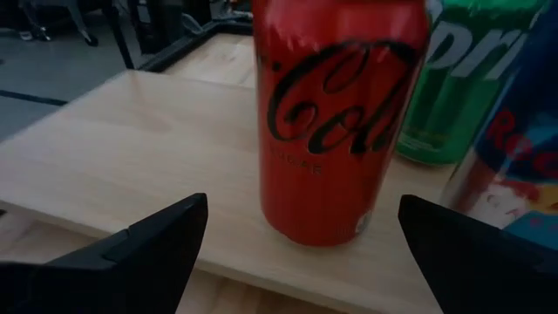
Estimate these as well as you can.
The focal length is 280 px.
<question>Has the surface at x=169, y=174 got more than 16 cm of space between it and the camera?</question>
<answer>yes</answer>
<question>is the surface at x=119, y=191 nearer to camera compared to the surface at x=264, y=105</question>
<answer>no</answer>
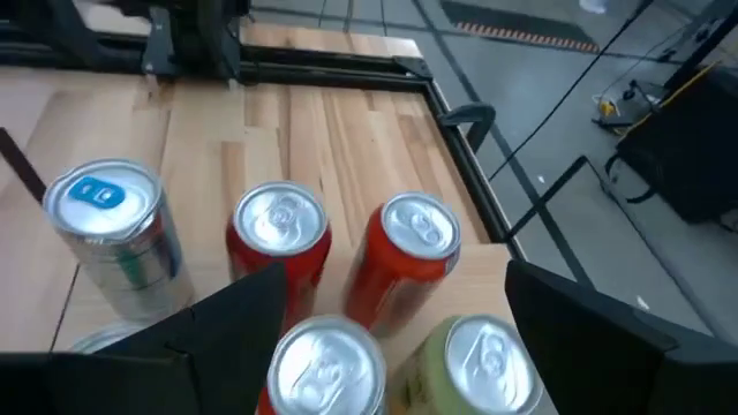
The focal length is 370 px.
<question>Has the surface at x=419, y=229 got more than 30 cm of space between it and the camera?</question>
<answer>no</answer>
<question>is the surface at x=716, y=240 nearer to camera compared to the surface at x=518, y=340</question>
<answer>no</answer>
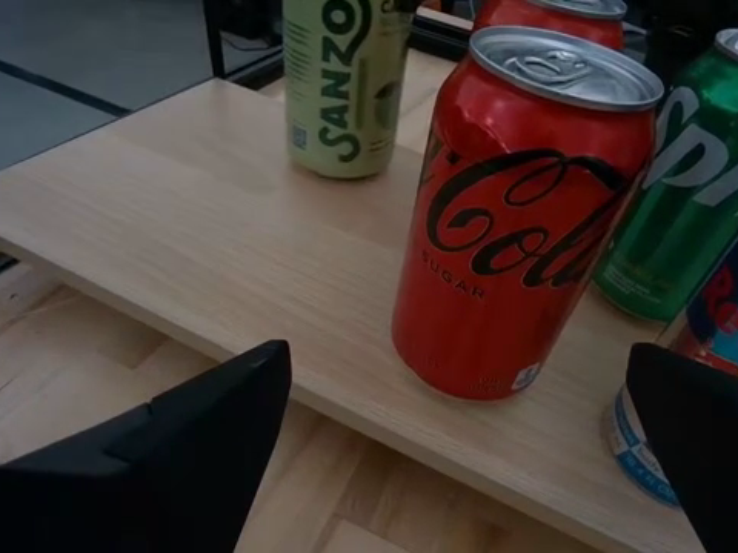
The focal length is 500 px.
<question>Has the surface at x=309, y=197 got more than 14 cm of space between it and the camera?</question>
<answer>yes</answer>
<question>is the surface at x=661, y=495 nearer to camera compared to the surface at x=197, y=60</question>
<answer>yes</answer>
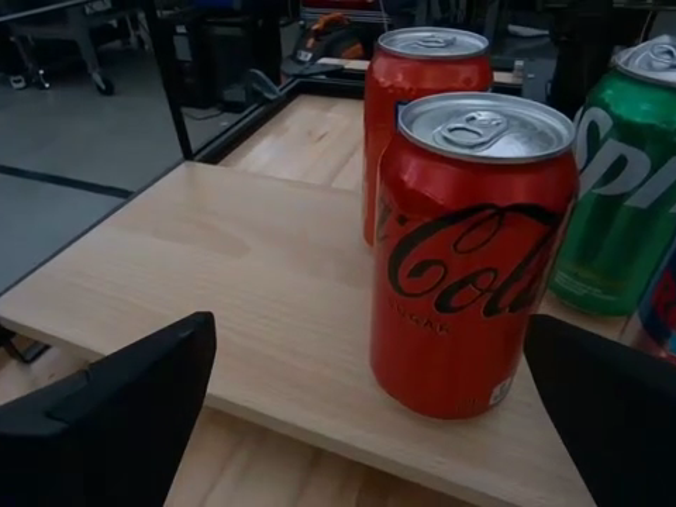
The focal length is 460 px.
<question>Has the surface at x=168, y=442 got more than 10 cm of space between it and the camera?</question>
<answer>no</answer>
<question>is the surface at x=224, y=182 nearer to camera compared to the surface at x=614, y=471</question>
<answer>no</answer>
